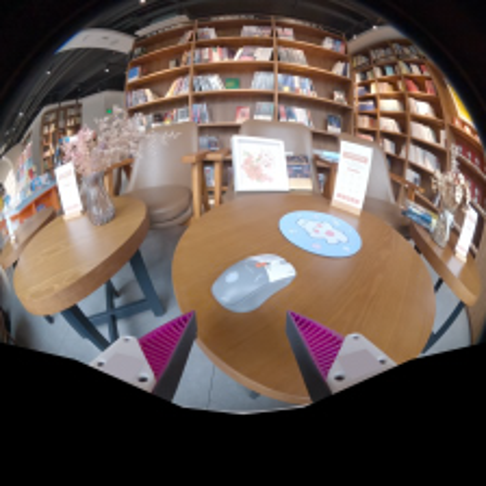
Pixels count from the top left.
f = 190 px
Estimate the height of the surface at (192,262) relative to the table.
approximately 0.0 centimeters

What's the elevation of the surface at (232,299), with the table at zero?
approximately 1.5 centimeters

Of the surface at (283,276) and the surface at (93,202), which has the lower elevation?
the surface at (283,276)

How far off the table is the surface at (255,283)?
approximately 3.1 centimeters

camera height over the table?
approximately 20.7 centimeters

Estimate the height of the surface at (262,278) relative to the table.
approximately 3.2 centimeters

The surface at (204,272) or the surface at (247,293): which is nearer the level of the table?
the surface at (204,272)

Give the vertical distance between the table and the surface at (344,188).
approximately 6.4 centimeters

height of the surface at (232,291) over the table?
approximately 2.2 centimeters

